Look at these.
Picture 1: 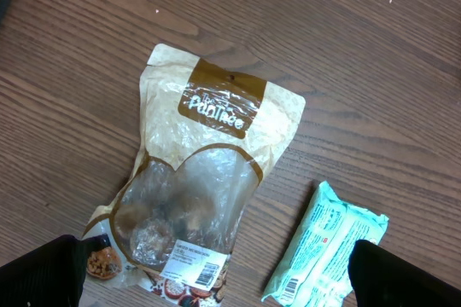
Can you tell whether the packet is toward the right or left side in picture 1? Right.
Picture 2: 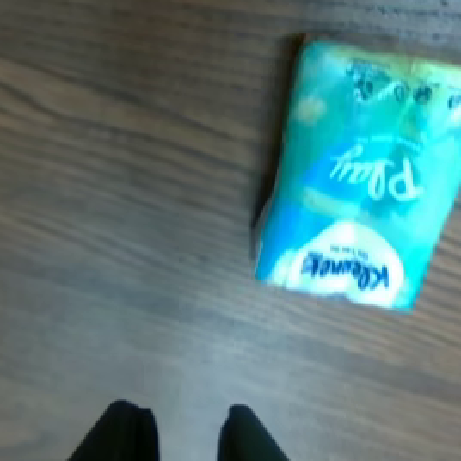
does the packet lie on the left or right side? Right.
